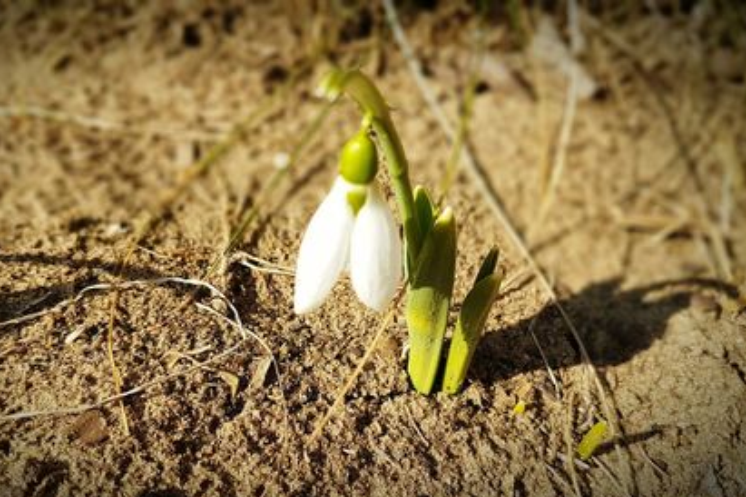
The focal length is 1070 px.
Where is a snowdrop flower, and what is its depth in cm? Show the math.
Position in the image: (351, 236)
Opposite edges: (314, 309), (365, 131)
Apparent span = √((365 - 314)² + (309 - 131)²) = 185 px
True span ≈ 3.1 cm
Depth = focal length × true span / apparent span = 1070 × 3.1 / 185 = 17.9 cm
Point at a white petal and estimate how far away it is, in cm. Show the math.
Position in the image: (323, 249)
Opposite edges: (304, 312), (345, 182)
Apparent span = √((345 - 304)² + (312 - 182)²) = 136 px
True span ≈ 2.3 cm
Depth = focal length × true span / apparent span = 1070 × 2.3 / 136 = 18.1 cm
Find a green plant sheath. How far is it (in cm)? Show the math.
Position in the image: (431, 302)
Opposite edges: (418, 390), (445, 209)
Apparent span = √((445 - 418)² + (390 - 209)²) = 183 px
True span ≈ 3.4 cm
Depth = focal length × true span / apparent span = 1070 × 3.4 / 183 = 19.9 cm
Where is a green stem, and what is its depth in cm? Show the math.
Position in the image: (385, 142)
Opposite edges: (349, 69), (412, 276)
Apparent span = √((412 - 349)² + (276 - 69)²) = 216 px
True span ≈ 3.4 cm
Depth = focal length × true span / apparent span = 1070 × 3.4 / 216 = 16.8 cm
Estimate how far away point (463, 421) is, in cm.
21.4
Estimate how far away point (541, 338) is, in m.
0.236
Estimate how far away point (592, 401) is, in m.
0.224
